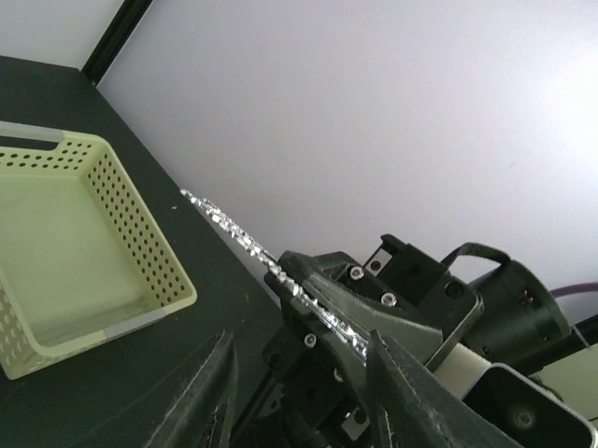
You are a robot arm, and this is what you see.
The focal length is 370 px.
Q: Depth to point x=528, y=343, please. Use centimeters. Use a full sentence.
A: Looking through the camera, point x=528, y=343 is about 22.6 centimeters away.
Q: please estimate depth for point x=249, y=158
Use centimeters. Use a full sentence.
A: Point x=249, y=158 sits 76.8 centimeters from the camera.
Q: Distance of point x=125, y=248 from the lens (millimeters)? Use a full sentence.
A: The z-distance from the camera to point x=125, y=248 is 549 millimeters.
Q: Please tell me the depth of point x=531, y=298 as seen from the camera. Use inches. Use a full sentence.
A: Point x=531, y=298 has a depth from the camera of 8.8 inches.
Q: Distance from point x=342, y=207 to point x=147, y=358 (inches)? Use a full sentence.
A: The 3D distance between point x=147, y=358 and point x=342, y=207 comes to 17.3 inches.
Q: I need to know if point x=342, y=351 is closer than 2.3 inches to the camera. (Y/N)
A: N
